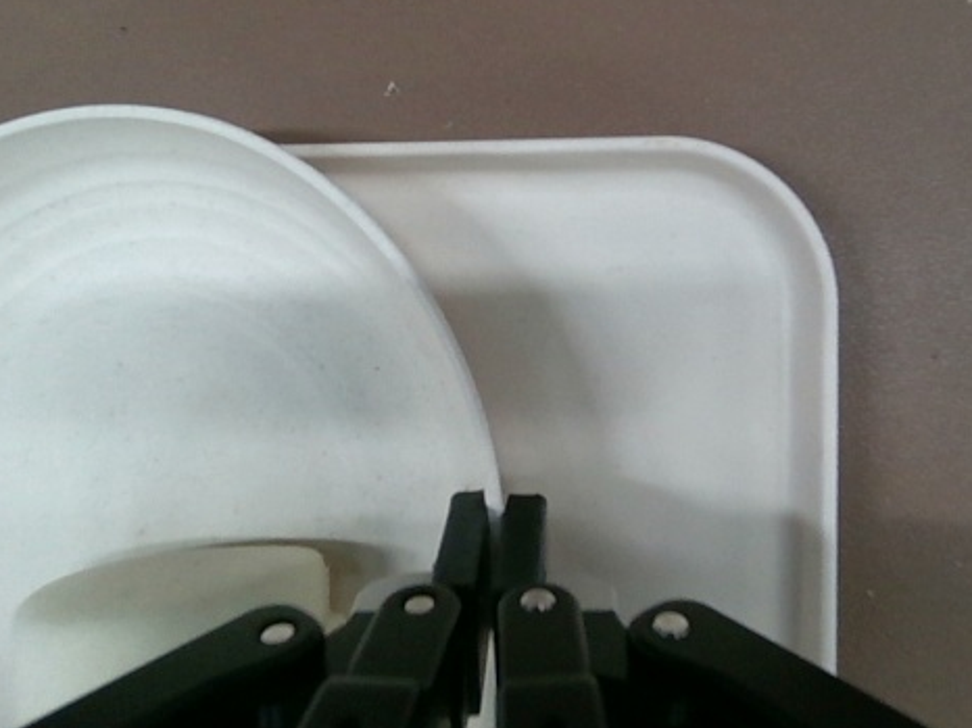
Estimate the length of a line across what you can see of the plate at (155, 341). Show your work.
True span ≈ 9.8 cm
Edges: (5, 126), (170, 546)
Span in pixels = √((170 - 5)² + (546 - 126)²) = 451 px
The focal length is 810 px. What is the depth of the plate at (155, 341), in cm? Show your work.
Depth = focal length × true span / span in pixels = 810 × 9.8 / 451 = 17.6 cm
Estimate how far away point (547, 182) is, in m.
0.183
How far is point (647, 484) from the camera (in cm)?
17.2
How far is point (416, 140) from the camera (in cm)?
19.5
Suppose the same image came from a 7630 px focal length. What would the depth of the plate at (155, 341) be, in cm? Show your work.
Depth = focal length × true span / span in pixels = 7630 × 9.8 / 451 = 165.8 cm
